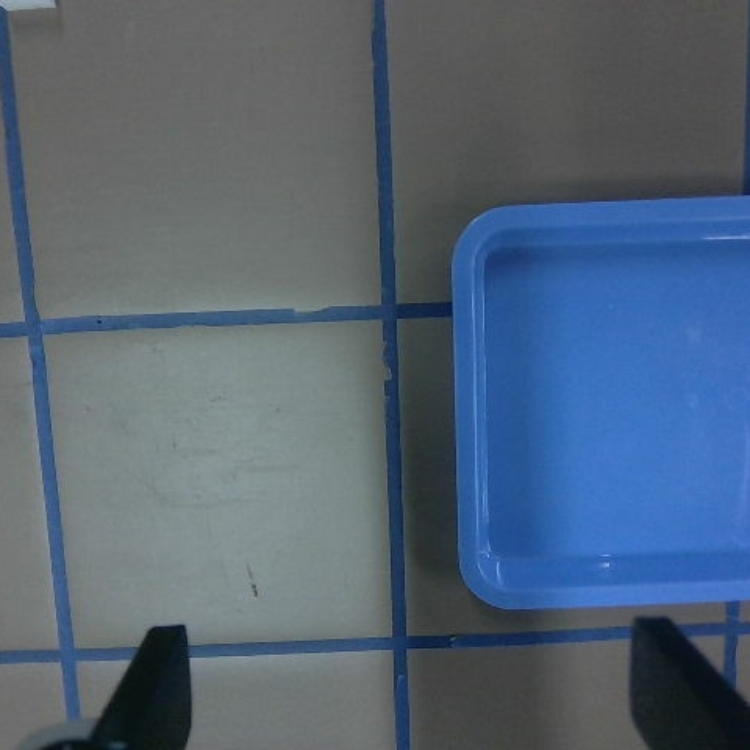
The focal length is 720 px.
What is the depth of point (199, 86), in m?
0.467
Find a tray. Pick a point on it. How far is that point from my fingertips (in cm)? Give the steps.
Where the fingertips would meet: pixel (403, 637), depth ≈ 16.0 cm
Tray: pixel (650, 344), depth ≈ 49.1 cm
Forward = object depth - fingertip depth = 49.1 - 16.0 = 33.1 cm
Right of the fingertips ≈ 19.2 cm
Down from the fingertips ≈ -7.8 cm
Distance = sqrt(forward^2 + right^2 + down^2) = sqrt(33.1^2 + 19.2^2 + (-7.8)^2) = 39.1 cm
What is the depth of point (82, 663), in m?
0.528
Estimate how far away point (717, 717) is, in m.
0.111
